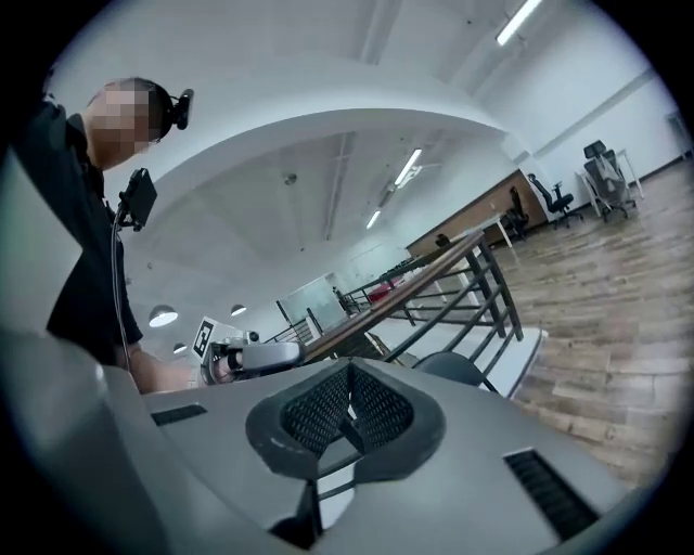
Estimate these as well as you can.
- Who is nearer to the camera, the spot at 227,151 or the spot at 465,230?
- the spot at 227,151
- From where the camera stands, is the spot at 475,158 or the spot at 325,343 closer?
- the spot at 325,343
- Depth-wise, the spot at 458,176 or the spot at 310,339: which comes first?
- the spot at 458,176
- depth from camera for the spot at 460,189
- approx. 360 centimeters
